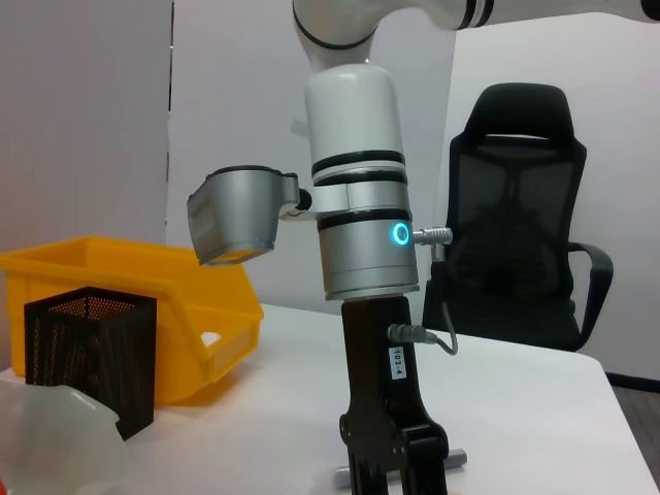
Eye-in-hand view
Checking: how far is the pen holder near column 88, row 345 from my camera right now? Approx. 0.461 meters.
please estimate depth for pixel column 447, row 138 Approx. 2.441 meters.
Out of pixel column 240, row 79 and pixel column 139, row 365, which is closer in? Pixel column 139, row 365.
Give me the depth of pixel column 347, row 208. Approx. 0.370 meters.
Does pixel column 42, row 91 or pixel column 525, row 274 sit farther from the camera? Pixel column 525, row 274.
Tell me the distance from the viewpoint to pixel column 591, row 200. Approx. 2.368 meters.
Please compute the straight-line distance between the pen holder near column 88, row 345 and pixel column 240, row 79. Approx. 0.535 meters.
